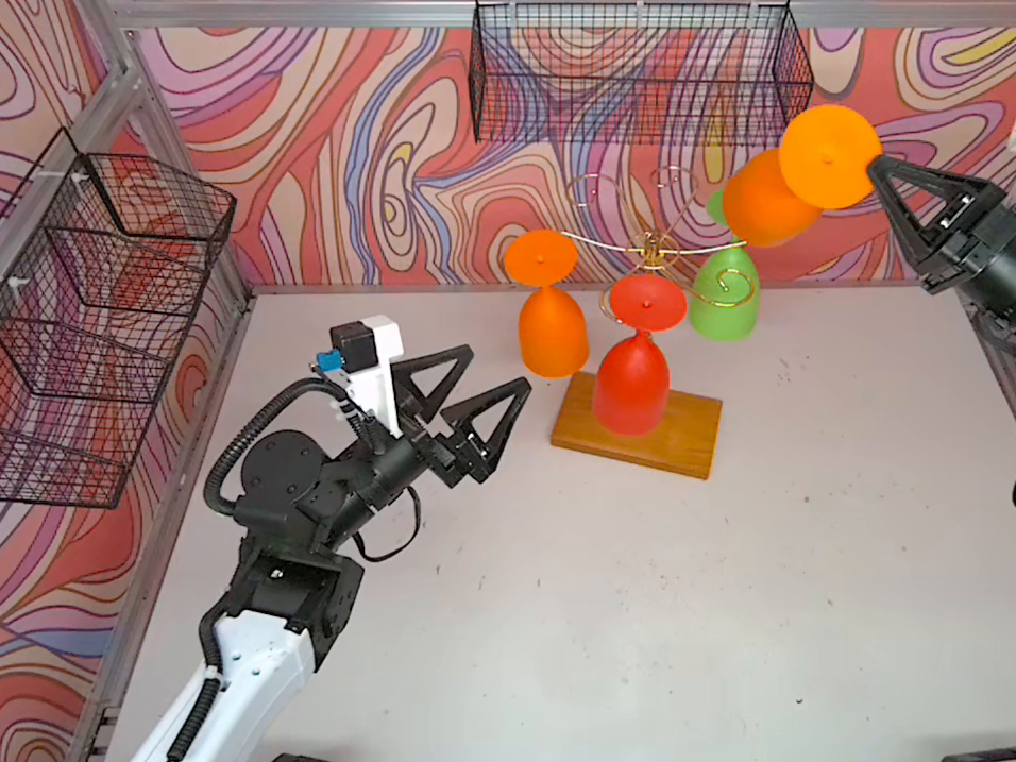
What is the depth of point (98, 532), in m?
0.899
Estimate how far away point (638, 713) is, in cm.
84.5
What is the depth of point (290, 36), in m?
0.971
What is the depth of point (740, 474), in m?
1.019
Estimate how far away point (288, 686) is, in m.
0.534
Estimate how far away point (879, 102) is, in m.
1.056
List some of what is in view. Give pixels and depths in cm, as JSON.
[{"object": "red wine glass", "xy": [631, 373], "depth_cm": 79.9}, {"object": "gold wire glass rack", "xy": [673, 189], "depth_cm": 116.0}, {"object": "wooden rack base", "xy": [687, 439], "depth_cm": 104.3}]
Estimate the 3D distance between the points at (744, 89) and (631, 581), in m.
0.658
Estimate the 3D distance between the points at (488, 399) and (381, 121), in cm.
60.9
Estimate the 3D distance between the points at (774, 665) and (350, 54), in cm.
90.1
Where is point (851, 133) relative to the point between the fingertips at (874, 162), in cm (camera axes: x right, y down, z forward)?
-1.7, -2.0, -0.2
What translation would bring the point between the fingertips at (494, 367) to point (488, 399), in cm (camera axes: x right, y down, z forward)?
0.2, 2.5, -6.2
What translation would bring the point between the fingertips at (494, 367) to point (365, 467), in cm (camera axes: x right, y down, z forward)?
-9.5, 7.8, -6.6
